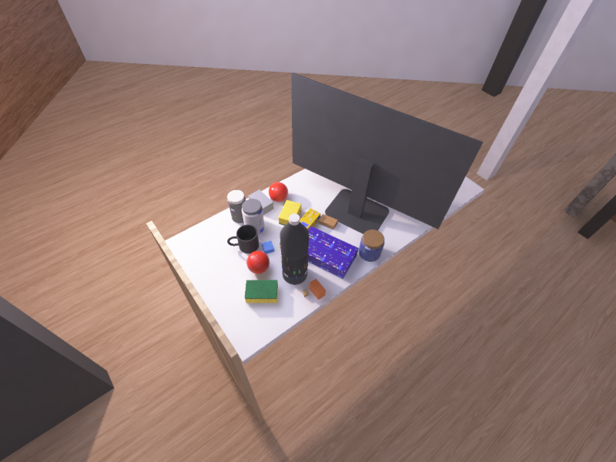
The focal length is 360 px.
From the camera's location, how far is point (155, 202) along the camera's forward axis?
2.522 metres

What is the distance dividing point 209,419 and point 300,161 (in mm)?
1284

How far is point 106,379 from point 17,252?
113.9 centimetres

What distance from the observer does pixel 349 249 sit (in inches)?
50.29

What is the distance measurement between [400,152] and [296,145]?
0.412 m

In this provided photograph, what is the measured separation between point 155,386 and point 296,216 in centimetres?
133.7

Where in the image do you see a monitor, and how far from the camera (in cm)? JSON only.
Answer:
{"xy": [376, 156], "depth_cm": 118.8}

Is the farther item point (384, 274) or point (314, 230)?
point (384, 274)

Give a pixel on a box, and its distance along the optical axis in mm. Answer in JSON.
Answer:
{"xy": [330, 252], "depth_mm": 1268}

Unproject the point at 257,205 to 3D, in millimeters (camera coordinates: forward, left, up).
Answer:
(1281, 179, 91)

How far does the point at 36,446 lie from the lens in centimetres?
163.5

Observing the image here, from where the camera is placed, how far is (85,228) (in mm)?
2375

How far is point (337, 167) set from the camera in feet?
4.344

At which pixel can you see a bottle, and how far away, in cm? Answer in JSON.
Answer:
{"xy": [294, 250], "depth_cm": 107.6}

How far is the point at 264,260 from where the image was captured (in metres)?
1.222

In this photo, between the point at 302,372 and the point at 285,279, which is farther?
the point at 302,372

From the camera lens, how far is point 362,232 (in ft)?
4.512

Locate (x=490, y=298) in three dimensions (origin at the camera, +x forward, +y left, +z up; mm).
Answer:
(2138, -1077, -398)

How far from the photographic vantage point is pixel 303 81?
1.140m

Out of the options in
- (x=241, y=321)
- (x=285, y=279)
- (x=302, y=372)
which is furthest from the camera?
(x=302, y=372)
